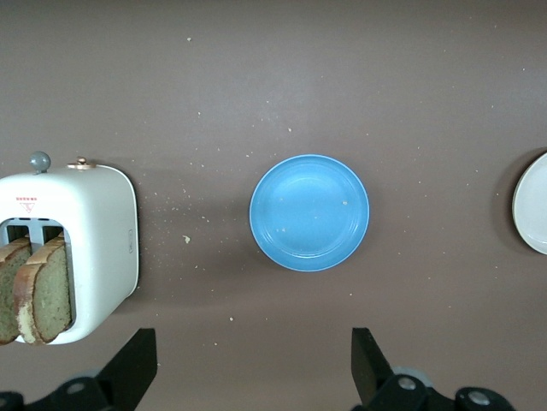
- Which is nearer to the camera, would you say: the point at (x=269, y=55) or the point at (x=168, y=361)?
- the point at (x=269, y=55)
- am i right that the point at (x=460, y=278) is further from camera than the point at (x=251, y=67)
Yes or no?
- yes
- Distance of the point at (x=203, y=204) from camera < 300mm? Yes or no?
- no
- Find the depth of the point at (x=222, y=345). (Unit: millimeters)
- Depth: 613mm.
